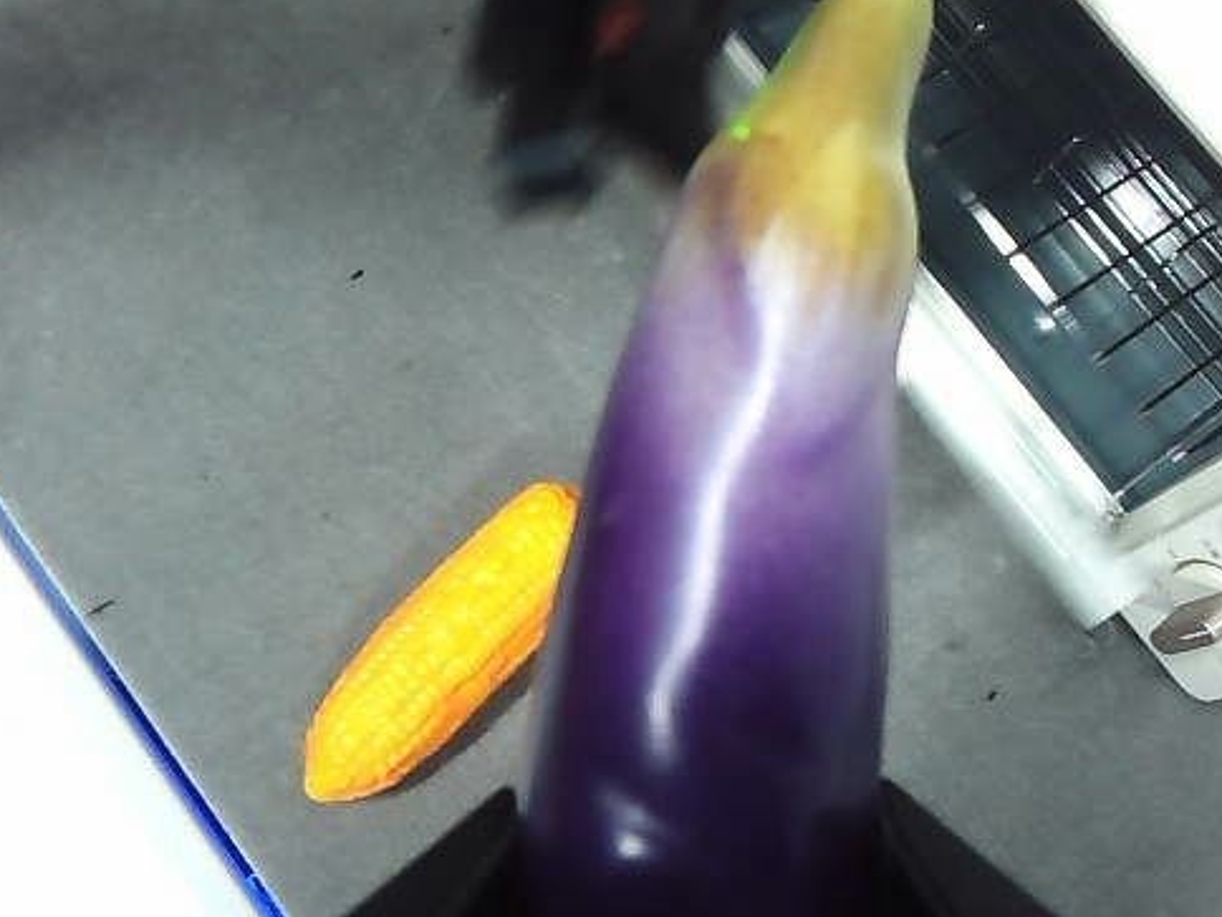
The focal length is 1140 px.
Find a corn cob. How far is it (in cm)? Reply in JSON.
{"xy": [443, 642], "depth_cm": 38.6}
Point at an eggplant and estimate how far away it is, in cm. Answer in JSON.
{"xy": [733, 627], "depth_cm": 9.5}
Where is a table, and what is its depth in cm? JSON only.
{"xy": [190, 276], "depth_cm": 44.6}
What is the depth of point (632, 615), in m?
0.097
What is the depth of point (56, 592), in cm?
40.5
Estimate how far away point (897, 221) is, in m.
0.110
